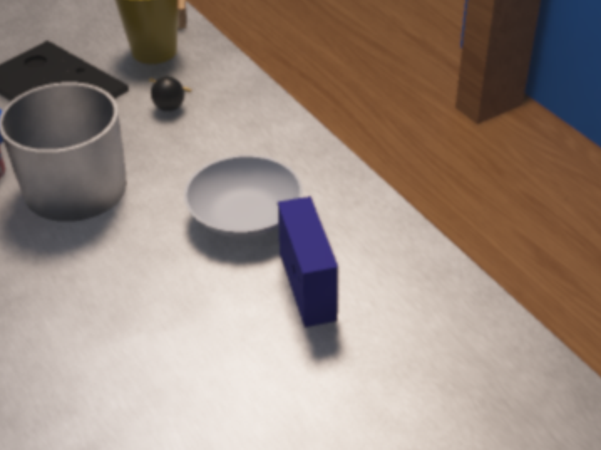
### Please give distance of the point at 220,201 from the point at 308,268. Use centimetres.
Around 20.3 centimetres.

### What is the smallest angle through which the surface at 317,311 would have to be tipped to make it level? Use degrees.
Around 90°.

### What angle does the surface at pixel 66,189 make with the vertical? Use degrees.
Around 3°.

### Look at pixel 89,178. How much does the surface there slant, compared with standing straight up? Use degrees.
Around 2°.

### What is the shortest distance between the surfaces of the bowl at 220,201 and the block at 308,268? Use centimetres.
Around 1.3 centimetres.

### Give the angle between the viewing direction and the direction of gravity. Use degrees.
Around 48°.

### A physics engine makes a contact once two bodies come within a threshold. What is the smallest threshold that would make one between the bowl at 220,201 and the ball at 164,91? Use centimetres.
Around 13.2 centimetres.

